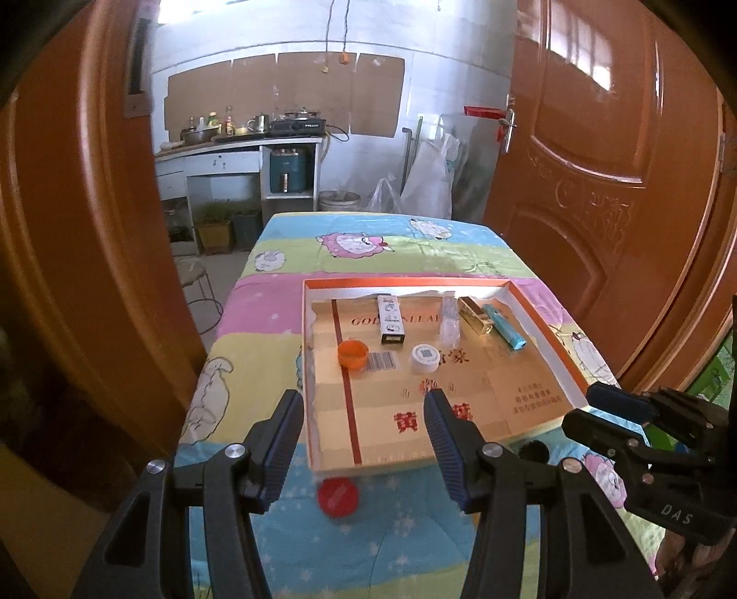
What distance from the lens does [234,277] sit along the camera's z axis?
151.2cm

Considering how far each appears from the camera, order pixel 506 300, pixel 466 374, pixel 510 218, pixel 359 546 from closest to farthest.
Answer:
pixel 359 546
pixel 466 374
pixel 506 300
pixel 510 218

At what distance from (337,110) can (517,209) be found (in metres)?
1.49

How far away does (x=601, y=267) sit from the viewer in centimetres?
51.7

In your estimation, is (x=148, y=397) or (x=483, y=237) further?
(x=483, y=237)

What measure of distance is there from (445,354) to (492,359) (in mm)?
58

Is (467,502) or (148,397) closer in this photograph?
(467,502)

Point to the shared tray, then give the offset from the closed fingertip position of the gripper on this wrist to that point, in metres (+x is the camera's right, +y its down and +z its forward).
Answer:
[544, 332], offset (0.231, -0.022, 0.184)

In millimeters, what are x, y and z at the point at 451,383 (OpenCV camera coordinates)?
(84, 60, 267)

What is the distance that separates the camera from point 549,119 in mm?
567

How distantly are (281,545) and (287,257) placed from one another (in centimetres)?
39.6

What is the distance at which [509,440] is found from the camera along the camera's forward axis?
205 mm

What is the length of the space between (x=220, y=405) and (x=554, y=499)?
25.3 centimetres

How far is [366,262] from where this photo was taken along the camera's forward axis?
44.4 centimetres

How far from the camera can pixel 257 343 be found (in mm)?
288

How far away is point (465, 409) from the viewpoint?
0.815 ft

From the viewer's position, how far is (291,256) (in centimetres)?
43.8

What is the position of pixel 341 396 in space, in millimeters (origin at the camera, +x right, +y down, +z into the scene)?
(-22, 66, 245)
